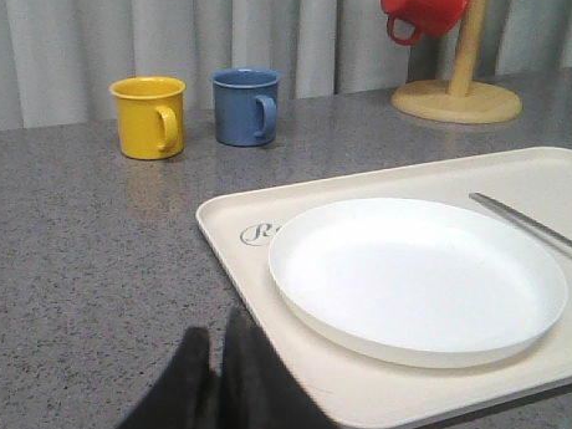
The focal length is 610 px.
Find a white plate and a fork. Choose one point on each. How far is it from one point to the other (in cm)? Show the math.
White plate: at (409, 282), depth ≈ 40.8 cm
Fork: at (512, 214), depth ≈ 49.5 cm
Difference across the image ≈ 11.9 cm
Depth difference = 49.5 - 40.8 = 8.7 cm
Total distance = √(difference across the image² + depth difference²) = √(11.9² + 8.7²) = 14.7 cm
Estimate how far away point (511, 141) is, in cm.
65.1
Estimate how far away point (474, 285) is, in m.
0.40
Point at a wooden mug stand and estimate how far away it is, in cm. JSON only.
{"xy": [459, 100], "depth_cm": 74.6}
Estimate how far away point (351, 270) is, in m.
0.42
